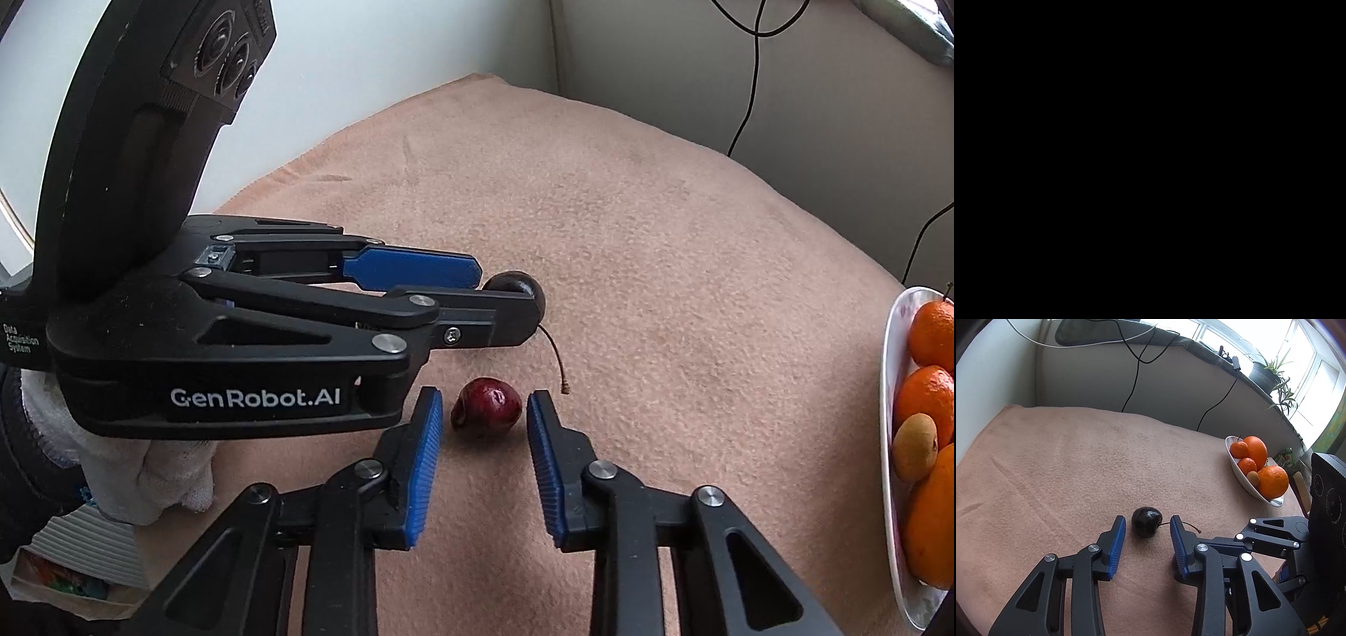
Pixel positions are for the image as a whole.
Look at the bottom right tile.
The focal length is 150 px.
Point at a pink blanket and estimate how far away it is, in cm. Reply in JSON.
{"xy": [1073, 465], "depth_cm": 14.9}
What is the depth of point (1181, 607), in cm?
9.3
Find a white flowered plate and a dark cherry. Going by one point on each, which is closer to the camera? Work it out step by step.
White flowered plate: pixel (1243, 480), depth ≈ 20.3 cm
Dark cherry: pixel (1147, 521), depth ≈ 12.1 cm
Depths: 12.1 < 20.3
Answer: dark cherry
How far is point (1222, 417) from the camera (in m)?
0.432
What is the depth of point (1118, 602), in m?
0.085
